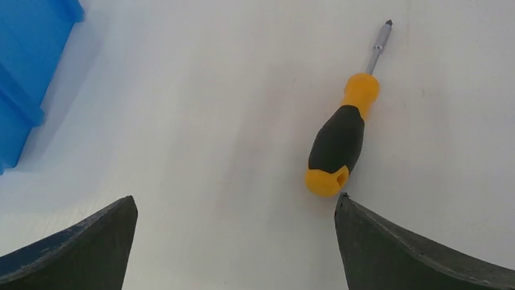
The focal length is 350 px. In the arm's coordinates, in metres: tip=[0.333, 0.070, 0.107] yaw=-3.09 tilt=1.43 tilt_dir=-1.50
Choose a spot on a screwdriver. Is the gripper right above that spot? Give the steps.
Screwdriver: pixel (337, 145)
Going straight down, the gripper lands at: (251, 268)
Error right in the picture ≈ 0.062 m
Error up in the picture ≈ 0.072 m
Picture right, in the arm's axes = (cos(yaw), sin(yaw)) = (cos(-3.09), sin(-3.09)) = (-0.999, -0.052)
Picture up, in the arm's axes = (-sin(yaw), cos(yaw)) = (0.052, -0.999)
Move = error right × picture right + error up × picture up = 0.062 × (-0.999, -0.052) + 0.072 × (0.052, -0.999) = (-0.058, -0.075) m
Target = tip + move = (0.333, 0.070) + (-0.058, -0.075) = (0.275, -0.005) m
Length of the move = √((-0.058)² + (-0.075)²) = 0.095 m
Lined up (within 0.02 m)? 0.095 ≥ 0.02, so no
